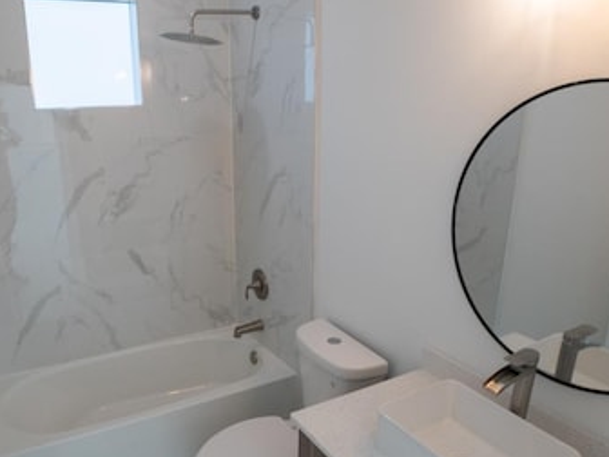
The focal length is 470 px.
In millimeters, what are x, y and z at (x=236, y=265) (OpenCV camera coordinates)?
(-433, 230, 2856)

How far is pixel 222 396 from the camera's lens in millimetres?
2170

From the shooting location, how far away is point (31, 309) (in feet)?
7.56

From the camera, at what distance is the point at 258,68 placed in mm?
2356

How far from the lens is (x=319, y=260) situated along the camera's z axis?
6.86 feet

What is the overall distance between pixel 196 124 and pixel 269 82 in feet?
1.73

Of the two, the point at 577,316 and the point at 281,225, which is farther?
the point at 281,225

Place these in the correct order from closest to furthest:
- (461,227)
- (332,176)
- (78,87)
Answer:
(461,227), (332,176), (78,87)

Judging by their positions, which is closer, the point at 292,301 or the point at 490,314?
the point at 490,314

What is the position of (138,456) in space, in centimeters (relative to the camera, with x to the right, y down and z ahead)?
(-75, 102, 199)

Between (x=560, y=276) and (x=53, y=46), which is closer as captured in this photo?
(x=560, y=276)

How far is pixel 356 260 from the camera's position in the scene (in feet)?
6.17

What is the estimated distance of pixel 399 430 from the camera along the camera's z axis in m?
1.14

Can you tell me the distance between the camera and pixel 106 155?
236 cm

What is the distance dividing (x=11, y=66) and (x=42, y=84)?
6.1 inches

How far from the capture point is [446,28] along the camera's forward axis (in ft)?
4.70

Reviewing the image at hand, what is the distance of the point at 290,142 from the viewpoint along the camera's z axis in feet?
7.14

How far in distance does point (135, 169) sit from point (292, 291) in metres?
1.06

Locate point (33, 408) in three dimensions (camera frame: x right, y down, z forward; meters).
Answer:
(-1.38, 0.91, 2.20)

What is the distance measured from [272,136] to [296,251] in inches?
22.2

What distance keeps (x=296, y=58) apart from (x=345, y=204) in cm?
68

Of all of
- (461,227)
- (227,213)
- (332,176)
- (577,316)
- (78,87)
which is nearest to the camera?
(577,316)

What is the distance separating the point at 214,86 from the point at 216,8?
391 millimetres
